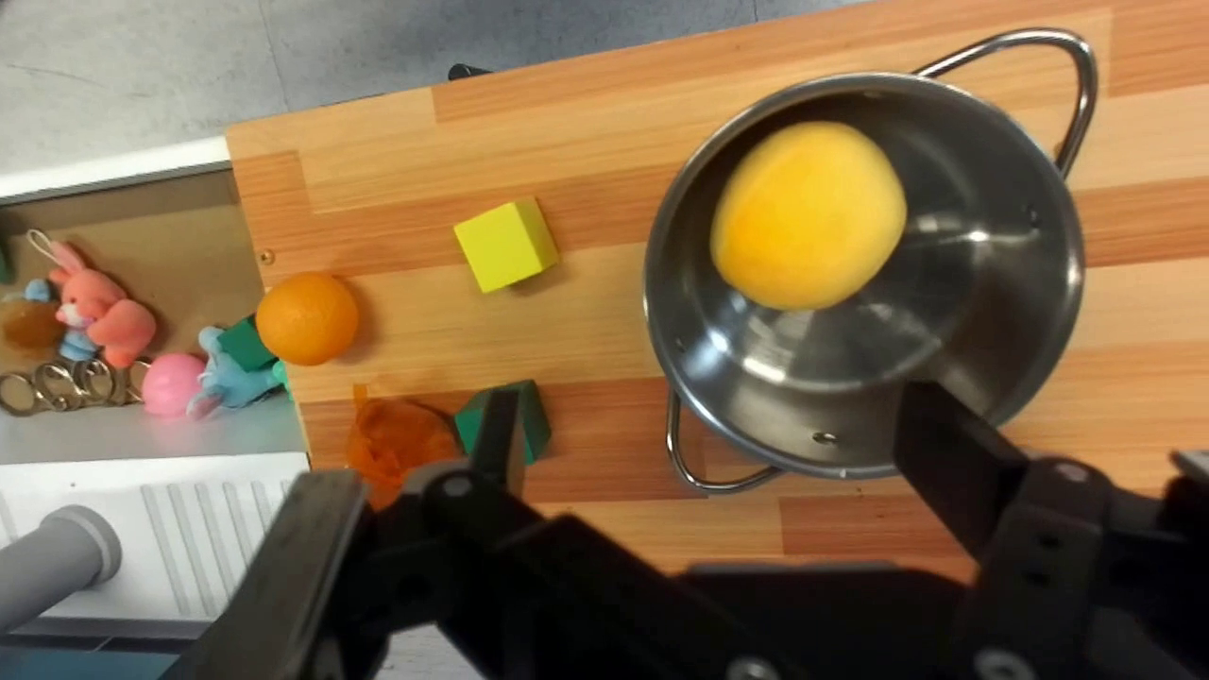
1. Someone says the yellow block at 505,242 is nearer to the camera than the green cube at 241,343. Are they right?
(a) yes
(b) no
(a)
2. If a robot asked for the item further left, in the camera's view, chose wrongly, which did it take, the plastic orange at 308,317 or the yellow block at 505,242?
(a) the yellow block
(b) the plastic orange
(a)
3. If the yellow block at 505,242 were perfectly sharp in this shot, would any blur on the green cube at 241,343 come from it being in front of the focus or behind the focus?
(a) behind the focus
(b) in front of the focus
(a)
